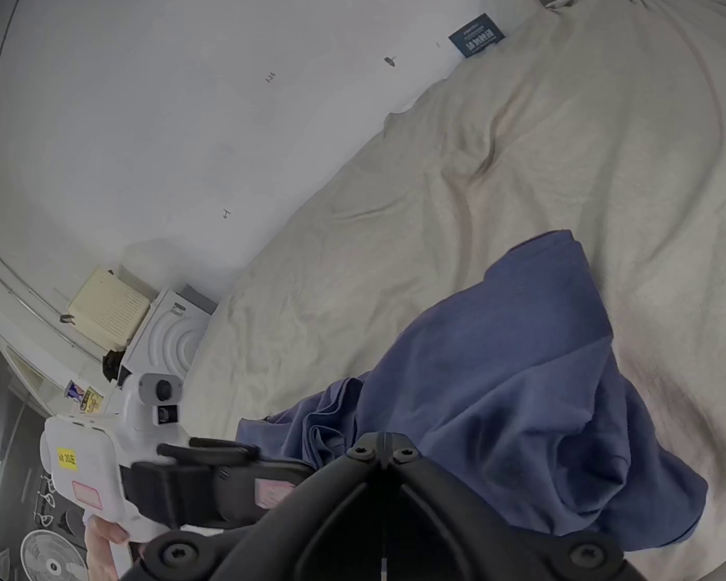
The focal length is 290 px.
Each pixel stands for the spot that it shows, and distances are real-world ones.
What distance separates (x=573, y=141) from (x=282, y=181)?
115.8 centimetres

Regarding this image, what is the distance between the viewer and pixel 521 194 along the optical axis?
24.1 centimetres

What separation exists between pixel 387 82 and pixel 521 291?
3.469ft

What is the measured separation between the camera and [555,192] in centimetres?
20.9

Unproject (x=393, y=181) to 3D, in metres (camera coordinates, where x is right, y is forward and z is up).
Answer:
(0.051, 0.489, 0.190)

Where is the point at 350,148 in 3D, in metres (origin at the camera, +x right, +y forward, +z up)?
(-0.054, 1.075, 0.557)

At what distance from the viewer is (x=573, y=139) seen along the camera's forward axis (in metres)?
0.218

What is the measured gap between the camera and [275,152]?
1098 mm

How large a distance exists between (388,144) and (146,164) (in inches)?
47.82

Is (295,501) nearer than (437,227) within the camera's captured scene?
Yes

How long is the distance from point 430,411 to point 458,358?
0.035m

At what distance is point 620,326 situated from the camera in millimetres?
122

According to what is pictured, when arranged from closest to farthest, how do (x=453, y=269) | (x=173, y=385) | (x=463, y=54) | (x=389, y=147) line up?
(x=173, y=385), (x=453, y=269), (x=389, y=147), (x=463, y=54)

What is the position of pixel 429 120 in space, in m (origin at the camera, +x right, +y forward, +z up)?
(0.138, 0.565, 0.372)

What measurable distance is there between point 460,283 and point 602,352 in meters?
0.150

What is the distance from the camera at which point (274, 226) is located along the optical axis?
134.3cm

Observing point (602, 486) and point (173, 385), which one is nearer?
point (602, 486)

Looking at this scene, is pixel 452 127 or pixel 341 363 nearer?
pixel 341 363

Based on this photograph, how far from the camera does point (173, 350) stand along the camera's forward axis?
52.19 inches

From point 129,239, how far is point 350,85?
4.958 feet

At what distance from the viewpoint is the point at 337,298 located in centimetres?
40.8

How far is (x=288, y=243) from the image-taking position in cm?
87.4

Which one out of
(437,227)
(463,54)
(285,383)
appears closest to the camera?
(437,227)
